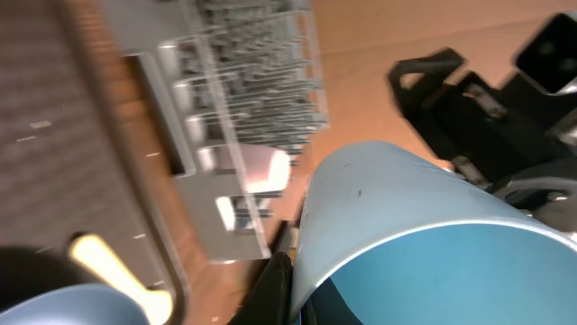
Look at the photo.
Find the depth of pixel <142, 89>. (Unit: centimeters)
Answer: 34.0cm
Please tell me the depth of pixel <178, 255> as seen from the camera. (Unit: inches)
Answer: 15.1in
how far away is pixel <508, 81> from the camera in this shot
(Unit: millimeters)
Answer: 223mm
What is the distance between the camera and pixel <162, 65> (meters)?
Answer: 0.306m
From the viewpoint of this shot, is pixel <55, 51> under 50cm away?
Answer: Yep
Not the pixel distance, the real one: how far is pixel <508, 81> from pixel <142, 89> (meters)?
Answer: 0.361m
